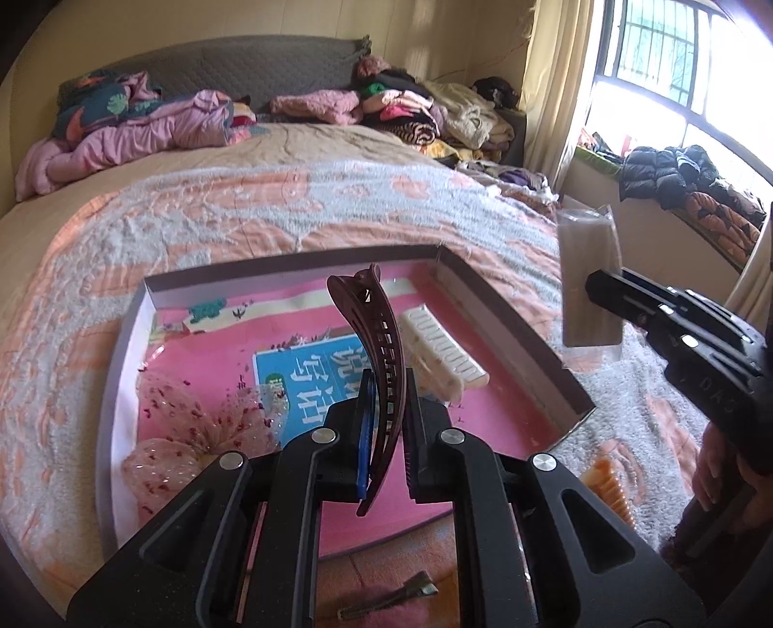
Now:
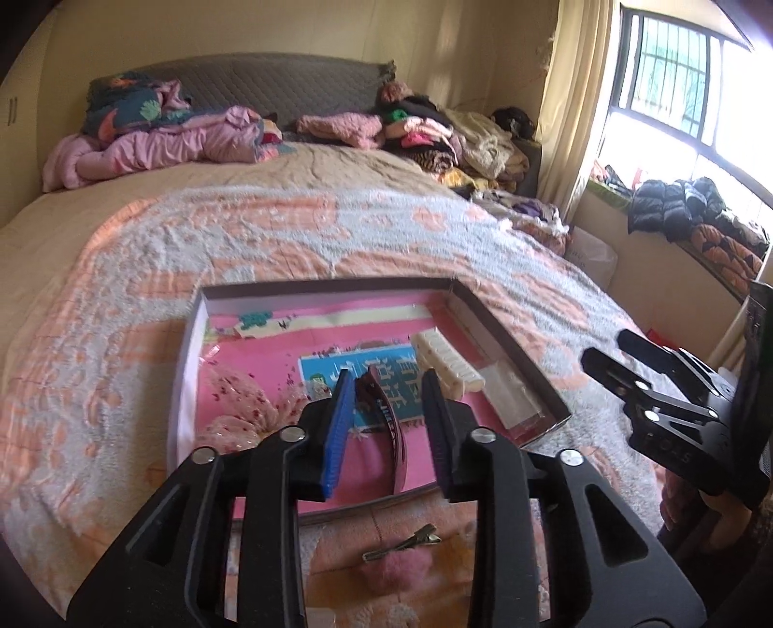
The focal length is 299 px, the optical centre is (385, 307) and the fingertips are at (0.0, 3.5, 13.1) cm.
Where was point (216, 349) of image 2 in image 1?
[161, 350]
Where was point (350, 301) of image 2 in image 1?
[318, 280]
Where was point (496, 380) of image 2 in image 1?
[501, 368]
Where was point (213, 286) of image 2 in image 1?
[160, 275]
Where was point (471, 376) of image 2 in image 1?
[471, 371]
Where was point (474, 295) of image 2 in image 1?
[466, 263]
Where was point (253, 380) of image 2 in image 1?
[190, 388]
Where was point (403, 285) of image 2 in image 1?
[381, 256]
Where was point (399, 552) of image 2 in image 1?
[383, 611]
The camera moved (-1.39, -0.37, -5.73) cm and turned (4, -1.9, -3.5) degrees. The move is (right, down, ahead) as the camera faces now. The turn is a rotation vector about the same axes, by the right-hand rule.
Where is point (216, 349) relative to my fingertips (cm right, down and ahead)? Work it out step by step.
In image 1: (161, 350)
Lens distortion: too large to triangulate
Depth by eye ≈ 24.6 cm
Right of the camera ≈ -15.9 cm
Down from the camera ≈ 4.0 cm
From the fingertips = (right, down, depth) - fingertips = (-15.9, 4.0, 24.6) - (0.0, 3.5, 13.1) = (-15.9, 0.5, 11.5) cm
If I closed now, would that point be between the fingertips? no
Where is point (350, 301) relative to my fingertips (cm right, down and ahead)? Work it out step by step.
In image 1: (318, 280)
Lens distortion: too large to triangulate
Depth by eye ≈ 33.2 cm
Right of the camera = (x - centre x) × depth / focal length = (350 - 385) × 33.2 / 299 = -3.9 cm
Down from the camera = (y - centre y) × depth / focal length = (301 - 307) × 33.2 / 299 = -0.7 cm
From the fingertips = (right, down, depth) - fingertips = (-3.9, -0.7, 33.2) - (0.0, 3.5, 13.1) = (-3.9, -4.2, 20.1) cm
If I closed now, would that point be between the fingertips? no
